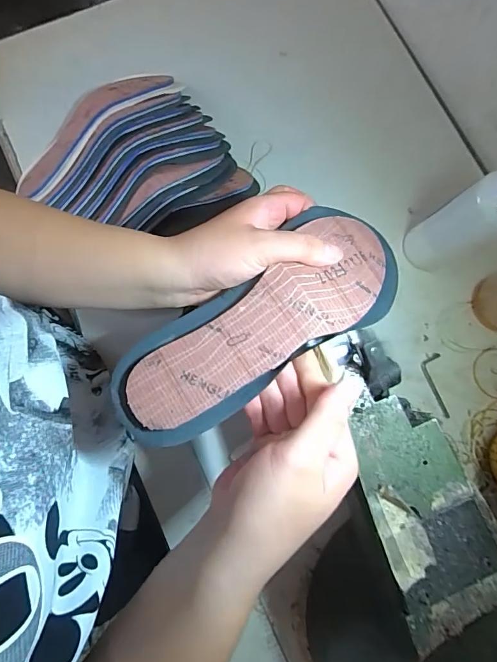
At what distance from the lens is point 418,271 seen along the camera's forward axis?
19.25 inches

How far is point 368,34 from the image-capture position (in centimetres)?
53.0

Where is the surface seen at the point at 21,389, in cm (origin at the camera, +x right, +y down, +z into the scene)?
(-14.9, 3.8, 26.5)

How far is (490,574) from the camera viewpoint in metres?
0.279

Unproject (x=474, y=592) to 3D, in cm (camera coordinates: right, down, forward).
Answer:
(13.9, 16.2, 27.8)

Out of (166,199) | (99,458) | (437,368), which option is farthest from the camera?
(437,368)

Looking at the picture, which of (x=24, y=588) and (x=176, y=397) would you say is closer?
(x=24, y=588)

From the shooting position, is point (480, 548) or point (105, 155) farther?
point (105, 155)

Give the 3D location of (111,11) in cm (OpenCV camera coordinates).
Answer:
(-17.9, -41.8, 51.1)

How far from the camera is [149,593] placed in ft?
0.886

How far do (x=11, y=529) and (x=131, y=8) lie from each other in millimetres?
609

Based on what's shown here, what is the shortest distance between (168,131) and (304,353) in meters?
0.306

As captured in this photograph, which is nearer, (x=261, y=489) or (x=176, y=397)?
(x=261, y=489)

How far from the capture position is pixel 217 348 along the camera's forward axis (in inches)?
11.14

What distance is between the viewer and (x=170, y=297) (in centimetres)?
30.5

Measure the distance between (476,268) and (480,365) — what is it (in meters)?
0.111

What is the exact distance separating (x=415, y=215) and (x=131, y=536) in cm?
47.8

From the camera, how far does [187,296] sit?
0.306m

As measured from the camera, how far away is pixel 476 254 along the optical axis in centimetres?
49.4

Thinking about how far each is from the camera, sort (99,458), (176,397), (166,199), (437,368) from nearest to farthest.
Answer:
(176,397), (99,458), (166,199), (437,368)

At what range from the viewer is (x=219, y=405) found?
277 mm

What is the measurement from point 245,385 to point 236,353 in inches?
0.87

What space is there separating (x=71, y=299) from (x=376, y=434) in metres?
0.243
